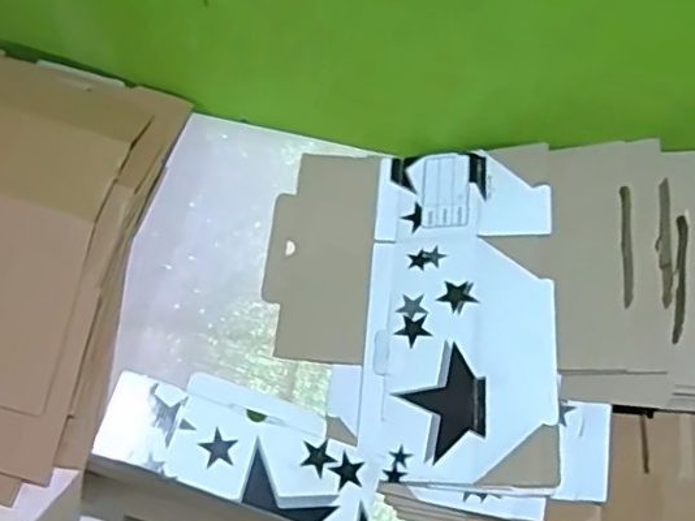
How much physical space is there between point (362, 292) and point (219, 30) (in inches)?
12.62

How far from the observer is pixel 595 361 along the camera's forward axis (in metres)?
0.710

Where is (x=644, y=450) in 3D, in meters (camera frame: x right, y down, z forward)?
(0.271, 0.173, 0.688)

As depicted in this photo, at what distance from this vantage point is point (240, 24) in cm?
78.7

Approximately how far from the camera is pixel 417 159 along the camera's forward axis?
0.893 meters

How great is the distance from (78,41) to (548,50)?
0.507 meters

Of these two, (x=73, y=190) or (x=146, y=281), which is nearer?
(x=73, y=190)

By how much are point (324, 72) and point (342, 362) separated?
0.319 metres

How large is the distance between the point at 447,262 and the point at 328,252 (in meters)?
0.133

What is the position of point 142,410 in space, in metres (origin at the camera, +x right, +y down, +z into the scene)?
(-0.187, 0.137, 0.660)

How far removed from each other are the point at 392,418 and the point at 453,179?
0.956 feet

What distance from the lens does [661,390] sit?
0.686 m

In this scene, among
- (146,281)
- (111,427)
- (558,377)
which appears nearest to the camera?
(111,427)

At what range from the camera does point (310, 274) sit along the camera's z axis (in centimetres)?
83.1

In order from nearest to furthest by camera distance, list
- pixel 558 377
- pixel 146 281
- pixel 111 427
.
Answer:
1. pixel 111 427
2. pixel 558 377
3. pixel 146 281

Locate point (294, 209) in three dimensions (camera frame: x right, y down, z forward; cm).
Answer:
(-6.2, -6.0, 86.7)

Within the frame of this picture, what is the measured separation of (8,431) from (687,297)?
2.146ft

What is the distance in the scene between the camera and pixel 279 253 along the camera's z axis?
84.4 cm

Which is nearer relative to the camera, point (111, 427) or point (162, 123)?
point (111, 427)

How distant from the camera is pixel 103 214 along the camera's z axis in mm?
722

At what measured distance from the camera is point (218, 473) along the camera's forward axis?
2.177ft

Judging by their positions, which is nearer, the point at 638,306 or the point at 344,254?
the point at 638,306

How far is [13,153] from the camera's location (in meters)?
0.737
